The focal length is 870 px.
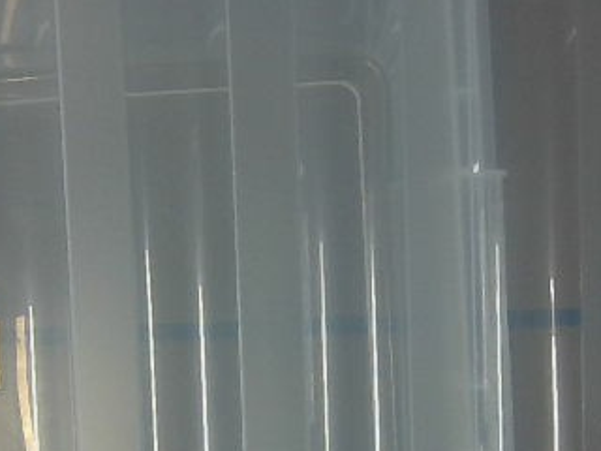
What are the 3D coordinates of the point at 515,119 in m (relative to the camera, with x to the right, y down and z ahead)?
(0.118, -0.058, 0.479)

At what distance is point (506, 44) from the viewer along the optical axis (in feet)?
1.572

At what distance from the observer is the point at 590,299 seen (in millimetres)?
477

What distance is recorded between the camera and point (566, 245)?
0.478 metres

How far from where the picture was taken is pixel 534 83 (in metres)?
0.478

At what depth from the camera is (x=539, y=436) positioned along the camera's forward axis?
0.480 metres

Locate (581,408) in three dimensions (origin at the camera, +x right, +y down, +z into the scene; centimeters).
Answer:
(15.7, 10.2, 47.8)

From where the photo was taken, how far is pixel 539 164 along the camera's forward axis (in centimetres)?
47.8

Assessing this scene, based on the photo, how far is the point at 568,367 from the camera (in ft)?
1.570

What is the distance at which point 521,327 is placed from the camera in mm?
480

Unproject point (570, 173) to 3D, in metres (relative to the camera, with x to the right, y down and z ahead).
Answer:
(0.149, -0.029, 0.477)

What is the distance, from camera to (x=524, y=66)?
0.478 meters
